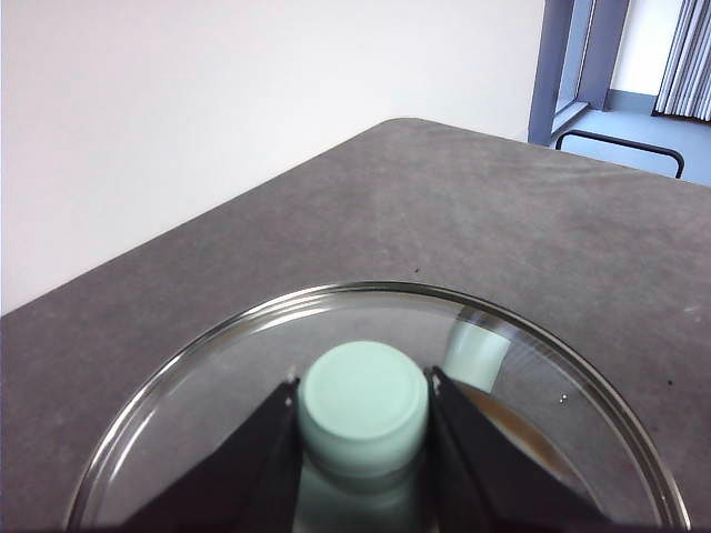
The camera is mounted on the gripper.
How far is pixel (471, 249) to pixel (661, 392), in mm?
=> 231
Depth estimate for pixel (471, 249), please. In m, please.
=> 0.560
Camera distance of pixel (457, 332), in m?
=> 0.176
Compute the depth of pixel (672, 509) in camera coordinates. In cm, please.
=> 13.0
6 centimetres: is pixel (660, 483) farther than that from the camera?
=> yep
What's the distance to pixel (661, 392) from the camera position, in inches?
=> 15.6
